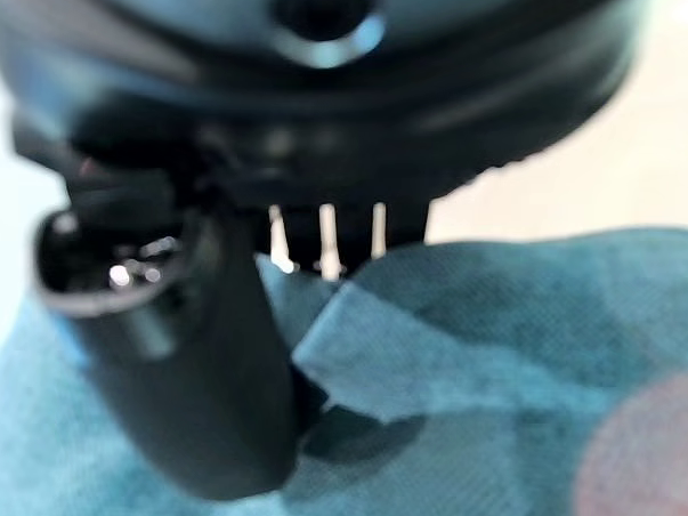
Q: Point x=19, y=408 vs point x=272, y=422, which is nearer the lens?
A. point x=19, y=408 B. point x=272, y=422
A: B
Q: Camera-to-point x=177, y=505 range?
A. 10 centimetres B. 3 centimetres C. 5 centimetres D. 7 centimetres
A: A
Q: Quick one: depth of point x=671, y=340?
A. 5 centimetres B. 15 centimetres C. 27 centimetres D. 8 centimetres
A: D
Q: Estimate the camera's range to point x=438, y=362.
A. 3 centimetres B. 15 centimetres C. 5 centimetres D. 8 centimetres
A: D
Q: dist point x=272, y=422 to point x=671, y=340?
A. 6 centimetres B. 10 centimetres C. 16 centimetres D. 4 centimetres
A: B
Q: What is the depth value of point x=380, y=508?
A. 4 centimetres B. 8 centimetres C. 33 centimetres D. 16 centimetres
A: B
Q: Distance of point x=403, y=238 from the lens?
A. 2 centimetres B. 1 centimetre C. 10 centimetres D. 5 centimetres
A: C
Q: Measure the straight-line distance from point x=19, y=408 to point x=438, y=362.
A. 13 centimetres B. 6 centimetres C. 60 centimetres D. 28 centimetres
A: A
